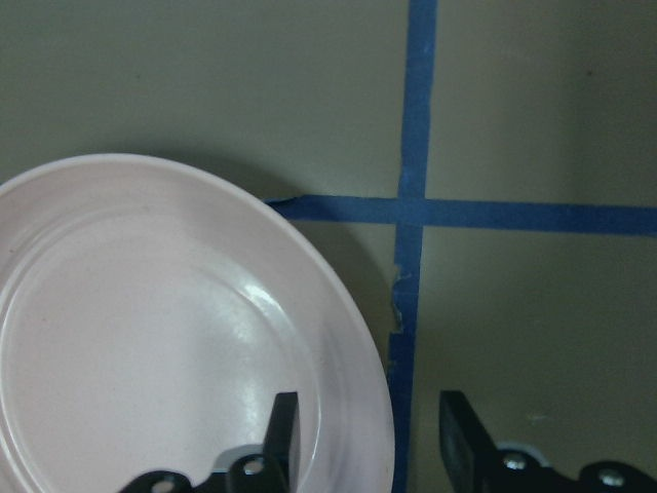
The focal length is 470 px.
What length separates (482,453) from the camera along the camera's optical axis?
0.117 metres

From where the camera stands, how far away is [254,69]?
18.0 cm

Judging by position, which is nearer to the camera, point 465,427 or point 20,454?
point 465,427

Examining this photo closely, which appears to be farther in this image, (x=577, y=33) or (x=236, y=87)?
(x=236, y=87)

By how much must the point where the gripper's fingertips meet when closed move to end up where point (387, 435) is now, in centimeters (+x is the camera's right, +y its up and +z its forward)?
(0.8, -1.1, 1.2)

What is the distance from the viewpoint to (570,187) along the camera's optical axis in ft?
0.542

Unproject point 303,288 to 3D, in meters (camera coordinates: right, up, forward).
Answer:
(-0.011, -0.016, 0.177)

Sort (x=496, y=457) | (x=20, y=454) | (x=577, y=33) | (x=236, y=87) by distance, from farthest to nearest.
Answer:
(x=20, y=454), (x=236, y=87), (x=577, y=33), (x=496, y=457)

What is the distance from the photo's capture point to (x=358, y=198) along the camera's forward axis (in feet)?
0.586

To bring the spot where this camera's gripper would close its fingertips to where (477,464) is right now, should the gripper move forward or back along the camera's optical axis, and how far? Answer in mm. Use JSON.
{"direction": "back", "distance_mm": 46}

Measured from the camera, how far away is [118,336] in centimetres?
20.0

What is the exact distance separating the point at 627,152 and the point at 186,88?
0.531 feet

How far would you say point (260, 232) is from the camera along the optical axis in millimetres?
177

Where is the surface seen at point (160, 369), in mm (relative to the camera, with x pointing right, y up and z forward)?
(-72, -52, 199)

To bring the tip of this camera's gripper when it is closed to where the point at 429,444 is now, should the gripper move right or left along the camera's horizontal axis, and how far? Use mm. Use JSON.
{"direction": "right", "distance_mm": 26}

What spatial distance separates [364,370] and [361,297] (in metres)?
0.027

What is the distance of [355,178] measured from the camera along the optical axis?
0.178 m

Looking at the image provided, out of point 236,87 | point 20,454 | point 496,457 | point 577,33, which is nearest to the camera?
point 496,457

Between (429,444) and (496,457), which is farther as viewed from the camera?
(429,444)

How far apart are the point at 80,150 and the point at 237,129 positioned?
0.226ft

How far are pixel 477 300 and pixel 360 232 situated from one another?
50 millimetres

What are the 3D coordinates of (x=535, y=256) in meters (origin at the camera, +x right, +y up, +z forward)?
(0.072, -0.004, 0.170)

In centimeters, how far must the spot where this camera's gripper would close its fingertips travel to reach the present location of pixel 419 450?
4.0

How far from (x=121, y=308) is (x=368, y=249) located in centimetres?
10.6

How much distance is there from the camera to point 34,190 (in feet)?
0.584

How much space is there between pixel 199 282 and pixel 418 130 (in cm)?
10.3

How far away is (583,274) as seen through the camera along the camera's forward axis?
0.168 metres
